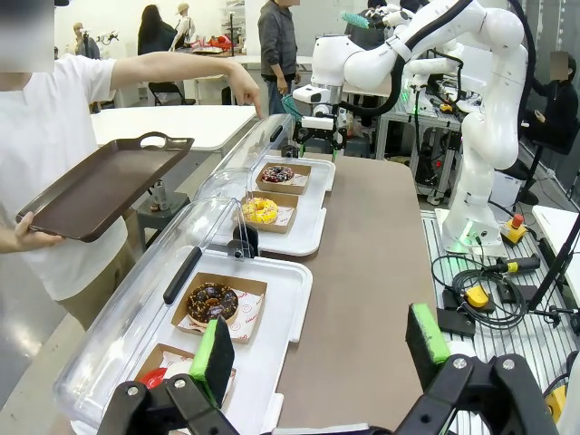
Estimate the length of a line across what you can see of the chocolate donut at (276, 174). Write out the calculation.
Real span: about 9.2 cm
Opposite edges: (262, 174), (294, 174)
Apparent span = 294 - 262 = 32 px
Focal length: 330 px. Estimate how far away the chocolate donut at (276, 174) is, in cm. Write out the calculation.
Depth = focal length * real span / apparent span = 330 * 9.2 / 32 = 94.9 cm
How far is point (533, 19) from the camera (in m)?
2.681
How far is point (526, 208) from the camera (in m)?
2.436
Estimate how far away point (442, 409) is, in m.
0.078
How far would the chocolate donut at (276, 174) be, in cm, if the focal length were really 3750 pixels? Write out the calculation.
Depth = focal length * real span / apparent span = 3750 * 9.2 / 32 = 1078.1 cm
